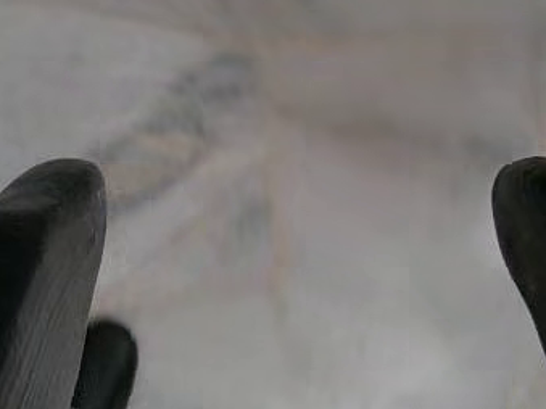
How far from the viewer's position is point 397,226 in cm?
70.9

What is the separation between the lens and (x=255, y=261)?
68.4 cm

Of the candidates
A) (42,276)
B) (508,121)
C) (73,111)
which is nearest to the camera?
(42,276)

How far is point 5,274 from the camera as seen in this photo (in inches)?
2.45

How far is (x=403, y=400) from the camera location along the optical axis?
0.720 meters

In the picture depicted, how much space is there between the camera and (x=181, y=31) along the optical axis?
2.174ft

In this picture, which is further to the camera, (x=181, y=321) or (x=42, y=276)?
(x=181, y=321)

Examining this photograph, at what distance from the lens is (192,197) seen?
0.670m

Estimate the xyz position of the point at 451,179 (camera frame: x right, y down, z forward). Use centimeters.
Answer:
(18.8, -2.9, 72.3)

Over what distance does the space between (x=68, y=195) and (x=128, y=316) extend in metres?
0.605

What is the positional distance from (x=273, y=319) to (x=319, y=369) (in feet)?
0.231

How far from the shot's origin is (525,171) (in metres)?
0.097

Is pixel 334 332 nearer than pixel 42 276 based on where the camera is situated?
No

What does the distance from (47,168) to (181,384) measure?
0.616 m

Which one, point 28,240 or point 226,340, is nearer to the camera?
point 28,240

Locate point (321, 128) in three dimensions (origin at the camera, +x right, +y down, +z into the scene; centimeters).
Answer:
(4.9, -8.1, 69.1)

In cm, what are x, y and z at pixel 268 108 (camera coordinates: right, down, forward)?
(-0.6, -10.1, 68.0)

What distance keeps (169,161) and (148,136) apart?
0.112 ft

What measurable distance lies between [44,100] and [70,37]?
2.77 inches

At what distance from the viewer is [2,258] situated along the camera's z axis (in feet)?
0.211

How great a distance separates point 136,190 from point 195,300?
126mm

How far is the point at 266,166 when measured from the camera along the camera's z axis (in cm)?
68.2

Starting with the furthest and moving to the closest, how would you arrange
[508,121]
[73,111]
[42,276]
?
[508,121]
[73,111]
[42,276]
